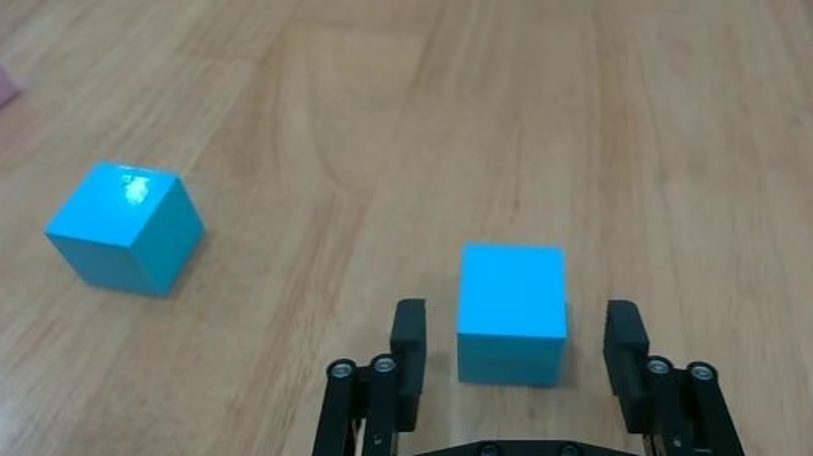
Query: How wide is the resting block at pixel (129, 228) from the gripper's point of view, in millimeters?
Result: approx. 42 mm
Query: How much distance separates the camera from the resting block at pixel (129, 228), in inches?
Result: approx. 7.7 in
